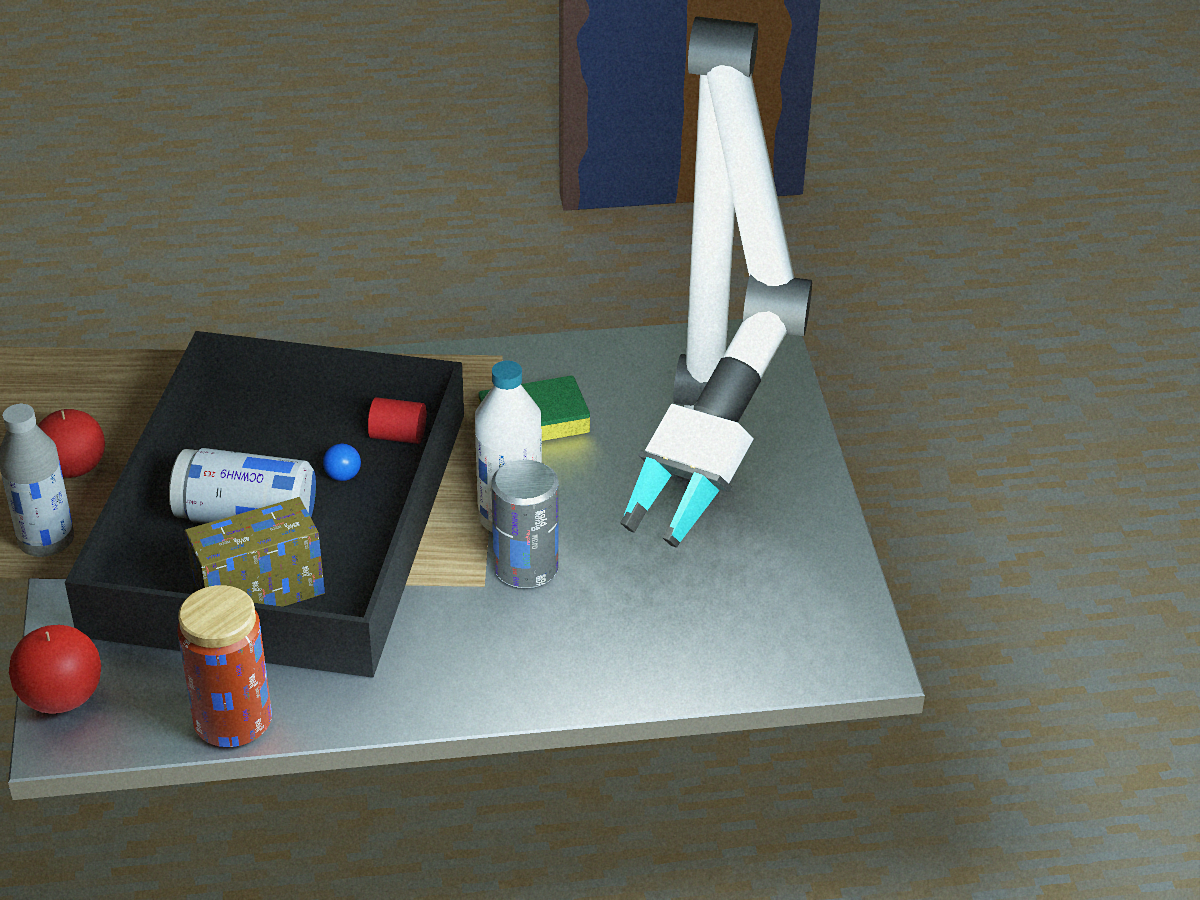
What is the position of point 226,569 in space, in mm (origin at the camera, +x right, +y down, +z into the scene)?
(-361, 115, 2021)

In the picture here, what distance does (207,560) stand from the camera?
2.011 meters

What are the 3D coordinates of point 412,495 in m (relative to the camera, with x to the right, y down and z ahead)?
(-0.189, 0.046, 2.105)

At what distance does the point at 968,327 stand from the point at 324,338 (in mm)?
1069

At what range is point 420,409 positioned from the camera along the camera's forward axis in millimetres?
2251

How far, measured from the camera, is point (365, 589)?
6.907 ft

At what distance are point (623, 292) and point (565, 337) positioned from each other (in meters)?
1.135

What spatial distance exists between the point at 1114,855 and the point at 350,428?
3.722 ft

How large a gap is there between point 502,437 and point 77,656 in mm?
460

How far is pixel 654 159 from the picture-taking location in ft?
12.081

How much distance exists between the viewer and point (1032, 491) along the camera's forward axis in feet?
10.442

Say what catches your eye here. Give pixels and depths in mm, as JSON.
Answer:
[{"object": "jar", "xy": [224, 666], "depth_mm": 1875}]

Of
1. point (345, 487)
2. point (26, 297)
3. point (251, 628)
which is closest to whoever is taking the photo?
point (251, 628)

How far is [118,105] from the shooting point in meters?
3.979

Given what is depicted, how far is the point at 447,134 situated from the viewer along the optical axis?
3.917m

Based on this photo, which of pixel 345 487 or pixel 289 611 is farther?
pixel 345 487

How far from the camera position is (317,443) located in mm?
2274

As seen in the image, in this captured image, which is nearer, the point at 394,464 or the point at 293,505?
the point at 293,505
